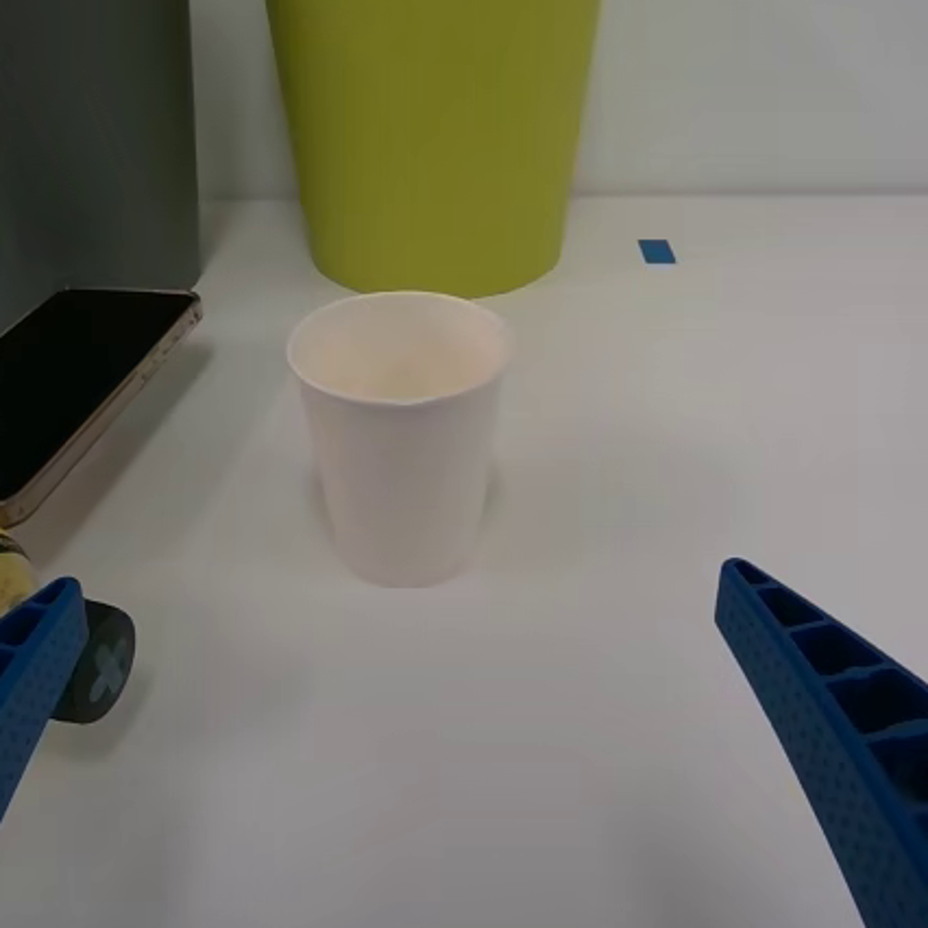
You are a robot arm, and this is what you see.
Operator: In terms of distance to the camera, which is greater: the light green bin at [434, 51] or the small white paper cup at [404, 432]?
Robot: The light green bin
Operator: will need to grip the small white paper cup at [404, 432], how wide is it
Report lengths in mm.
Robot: Roughly 58 millimetres
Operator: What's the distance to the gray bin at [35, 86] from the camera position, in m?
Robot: Roughly 0.380 metres
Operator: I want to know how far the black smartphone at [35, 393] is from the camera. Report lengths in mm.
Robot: Roughly 327 millimetres
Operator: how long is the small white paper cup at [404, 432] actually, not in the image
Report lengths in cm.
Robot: Roughly 9.9 centimetres
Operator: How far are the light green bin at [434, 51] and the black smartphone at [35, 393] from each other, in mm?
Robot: Roughly 234 millimetres
